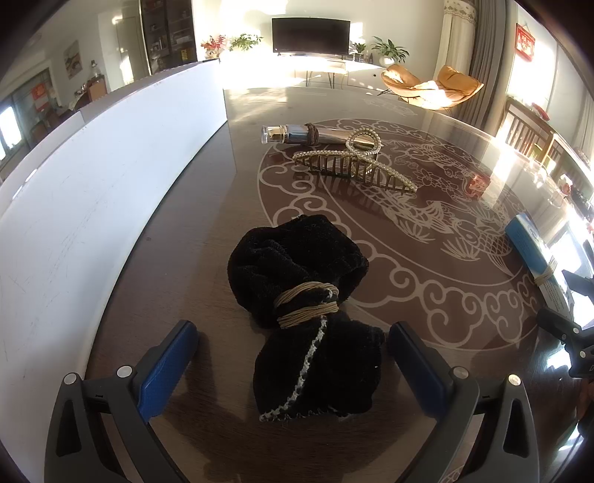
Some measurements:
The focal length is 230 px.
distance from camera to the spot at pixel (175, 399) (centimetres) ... 9.0
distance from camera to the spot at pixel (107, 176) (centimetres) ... 10.7
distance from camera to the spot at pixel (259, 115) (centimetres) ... 28.9
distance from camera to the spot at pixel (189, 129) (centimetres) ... 19.5
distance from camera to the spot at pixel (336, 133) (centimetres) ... 21.6
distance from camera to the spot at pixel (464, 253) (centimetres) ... 14.3
